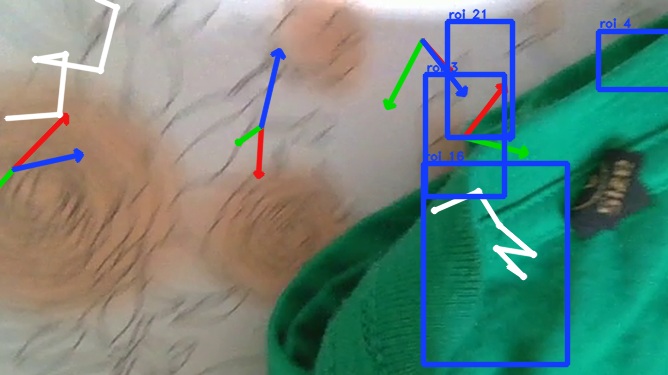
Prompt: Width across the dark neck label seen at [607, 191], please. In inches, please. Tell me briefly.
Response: Close to 0.5 inches.

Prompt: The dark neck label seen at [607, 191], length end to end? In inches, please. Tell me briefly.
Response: around 0.8 inches

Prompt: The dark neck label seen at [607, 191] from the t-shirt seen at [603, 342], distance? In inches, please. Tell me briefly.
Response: Around 1.6 inches, point to point.

